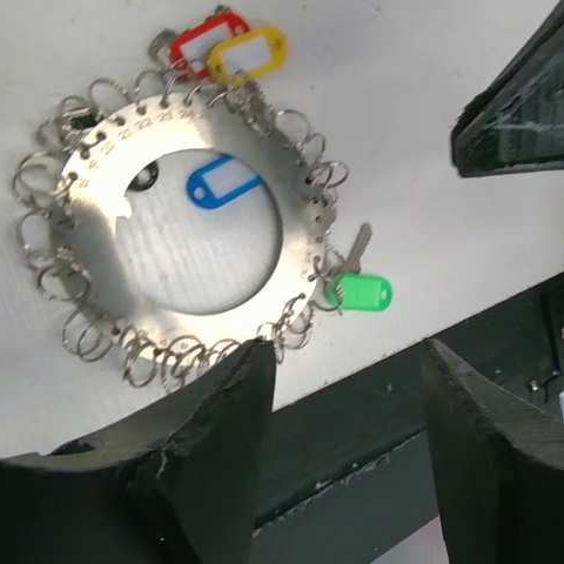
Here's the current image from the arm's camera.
If you trim the photo inward from its right edge, which gets cut off first, the blue-tagged key seen at [225, 179] or the green tag seen at [367, 288]? The green tag
Moving the green tag seen at [367, 288] away from the photo's centre by pulling: which side is the puller on, left or right? Right
